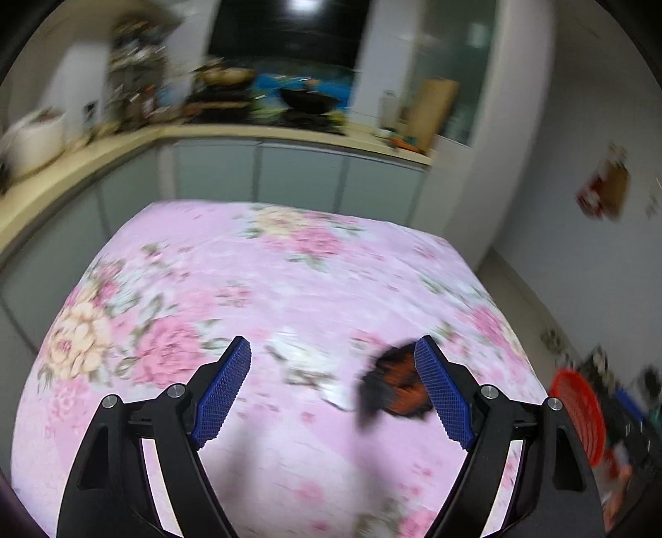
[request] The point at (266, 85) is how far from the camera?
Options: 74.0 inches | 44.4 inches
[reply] 44.4 inches
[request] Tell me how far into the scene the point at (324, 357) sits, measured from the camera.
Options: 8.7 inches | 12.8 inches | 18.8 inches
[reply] 8.7 inches
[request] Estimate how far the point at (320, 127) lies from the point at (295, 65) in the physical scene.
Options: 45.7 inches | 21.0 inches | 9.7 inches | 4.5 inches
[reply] 21.0 inches
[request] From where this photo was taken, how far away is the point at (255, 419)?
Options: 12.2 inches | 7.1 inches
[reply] 7.1 inches
